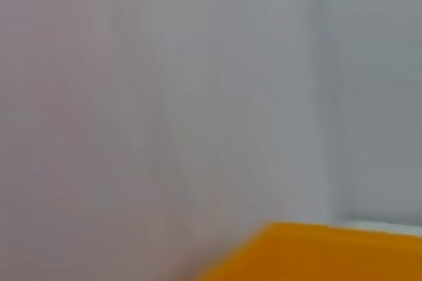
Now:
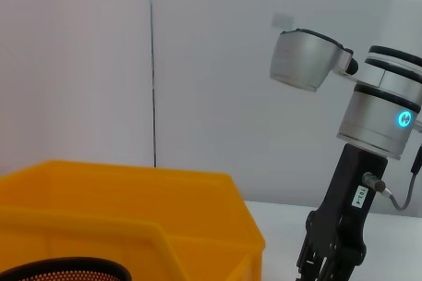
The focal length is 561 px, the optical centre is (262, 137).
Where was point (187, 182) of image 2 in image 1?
[412, 250]
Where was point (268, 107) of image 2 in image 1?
out of view
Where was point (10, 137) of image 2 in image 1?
[225, 197]
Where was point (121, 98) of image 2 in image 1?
[306, 132]
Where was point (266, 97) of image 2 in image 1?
out of view
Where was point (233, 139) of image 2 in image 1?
[420, 162]
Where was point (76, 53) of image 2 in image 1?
[269, 100]
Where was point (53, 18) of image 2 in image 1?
[250, 72]
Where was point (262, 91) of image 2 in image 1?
out of view
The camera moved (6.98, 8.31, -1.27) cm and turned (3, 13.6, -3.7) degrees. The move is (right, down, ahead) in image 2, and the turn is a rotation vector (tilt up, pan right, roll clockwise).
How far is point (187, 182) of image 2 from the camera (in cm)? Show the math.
In image 1: (412, 250)
Lens distortion: small
Corrected for the turn = (412, 250) rotated by (-3, -13.6, 3.7) degrees = (268, 282)
Parallax in y = 282 − 182 = 100 px
Pixels from centre = 282 − 137 = 145 px
Depth = (focal length × move down − pixels from centre × move ahead) ÷ parallax = (561 × 8.31 − 145 × (-1.27)) ÷ 100 = (4661.91 − (-184.15)) ÷ 100 = 4846.06 ÷ 100 = 48.5 cm
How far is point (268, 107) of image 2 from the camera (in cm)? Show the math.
In image 1: out of view, so can't triangulate
Depth ≈ 82.0 cm
